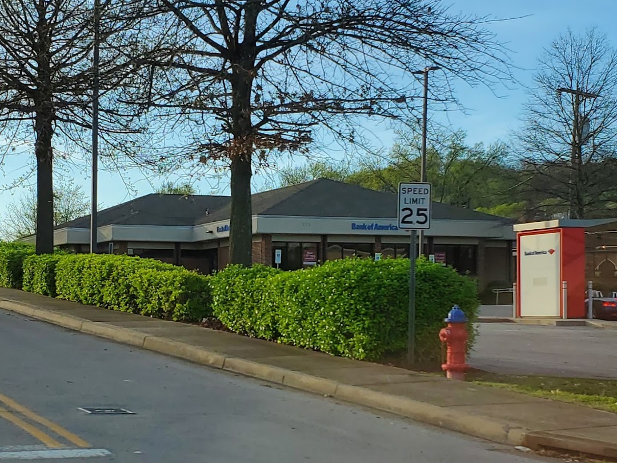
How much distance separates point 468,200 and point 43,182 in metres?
36.6

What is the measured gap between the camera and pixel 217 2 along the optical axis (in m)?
15.1

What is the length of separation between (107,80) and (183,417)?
10.5 metres

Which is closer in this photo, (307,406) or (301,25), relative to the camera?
(307,406)

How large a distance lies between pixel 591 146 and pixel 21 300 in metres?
27.9

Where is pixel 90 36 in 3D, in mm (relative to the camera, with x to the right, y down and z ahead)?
(-4706, -4213, 16859)

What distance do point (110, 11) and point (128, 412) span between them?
30.8 ft

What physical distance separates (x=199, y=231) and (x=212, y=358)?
31.7 meters

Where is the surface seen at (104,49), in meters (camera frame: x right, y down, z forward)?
(-4.66, -4.15, 17.81)

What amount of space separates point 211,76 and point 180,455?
10.1 metres

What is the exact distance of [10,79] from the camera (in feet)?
72.5

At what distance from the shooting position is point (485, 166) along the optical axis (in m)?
50.8

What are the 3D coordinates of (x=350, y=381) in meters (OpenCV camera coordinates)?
(0.56, 2.00, 10.40)

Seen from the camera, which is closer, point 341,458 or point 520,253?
point 341,458

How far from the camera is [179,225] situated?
44750 millimetres

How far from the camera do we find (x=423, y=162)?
29078 mm

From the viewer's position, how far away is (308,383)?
34.6 feet

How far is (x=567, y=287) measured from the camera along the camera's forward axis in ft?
83.3

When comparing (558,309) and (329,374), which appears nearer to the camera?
(329,374)

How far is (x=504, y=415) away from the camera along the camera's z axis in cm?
856

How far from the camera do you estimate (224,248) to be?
42562 millimetres

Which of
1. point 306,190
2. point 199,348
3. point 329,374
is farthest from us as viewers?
point 306,190

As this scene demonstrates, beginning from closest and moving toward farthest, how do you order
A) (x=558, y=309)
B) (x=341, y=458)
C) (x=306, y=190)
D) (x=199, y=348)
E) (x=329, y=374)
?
1. (x=341, y=458)
2. (x=329, y=374)
3. (x=199, y=348)
4. (x=558, y=309)
5. (x=306, y=190)
